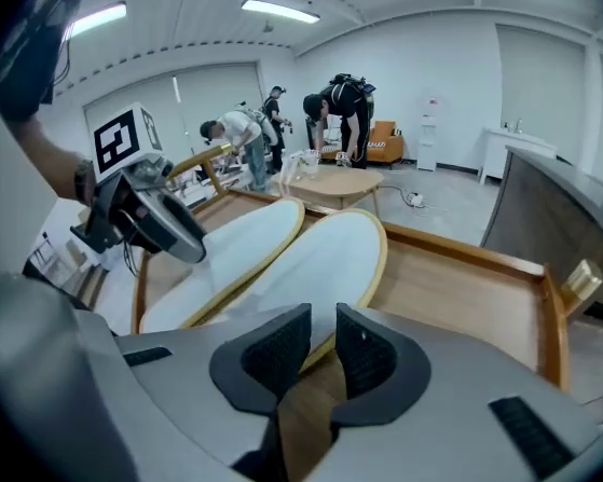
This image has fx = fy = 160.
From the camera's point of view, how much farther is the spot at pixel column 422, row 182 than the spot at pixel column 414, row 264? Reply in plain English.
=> 1.55 m more distance.
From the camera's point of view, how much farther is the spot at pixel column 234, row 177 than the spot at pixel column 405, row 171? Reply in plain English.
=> 0.39 m more distance.
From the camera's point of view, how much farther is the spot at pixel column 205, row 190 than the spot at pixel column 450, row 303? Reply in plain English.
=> 2.24 m more distance.
